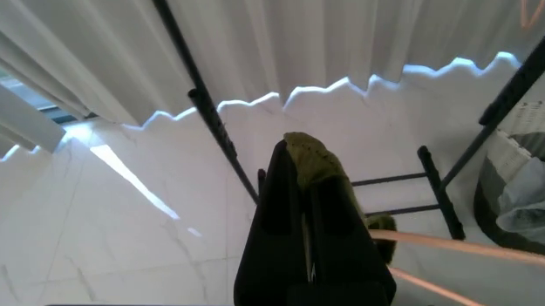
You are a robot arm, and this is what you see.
Question: please estimate depth for the point at x=87, y=208
Measure in feet. Digits only.
Answer: 4.4

Question: please estimate depth for the point at x=84, y=267
Measure in feet. Digits only.
Answer: 3.9

Question: please estimate depth for the point at x=10, y=217
Measure in feet. Digits only.
Answer: 4.5

